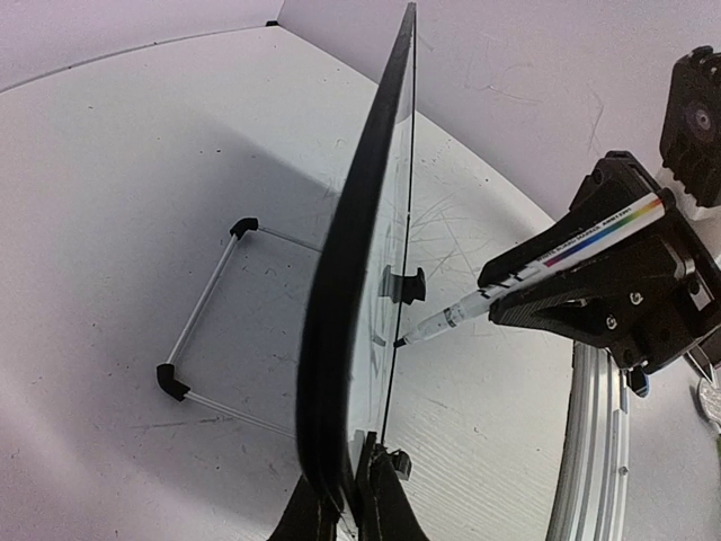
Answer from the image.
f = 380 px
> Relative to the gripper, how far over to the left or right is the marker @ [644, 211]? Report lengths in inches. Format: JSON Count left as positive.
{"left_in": -4.4}
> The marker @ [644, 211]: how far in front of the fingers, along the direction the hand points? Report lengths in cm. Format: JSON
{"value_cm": 5.1}
